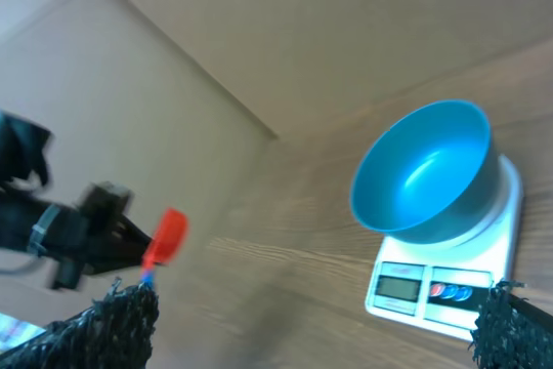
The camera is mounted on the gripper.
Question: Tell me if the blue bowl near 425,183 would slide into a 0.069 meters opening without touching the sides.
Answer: No.

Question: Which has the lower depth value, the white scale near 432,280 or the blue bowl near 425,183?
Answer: Closer: the white scale

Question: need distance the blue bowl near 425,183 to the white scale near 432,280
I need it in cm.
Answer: Approximately 11.9 centimeters.

